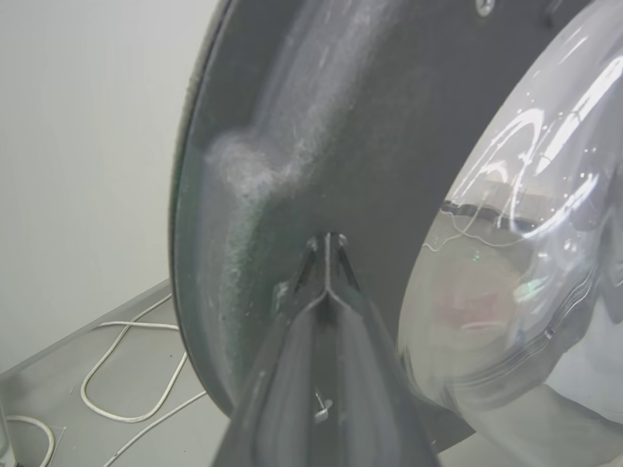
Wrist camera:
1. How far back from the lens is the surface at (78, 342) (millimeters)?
The depth is 853 mm.
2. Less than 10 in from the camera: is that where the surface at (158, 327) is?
No
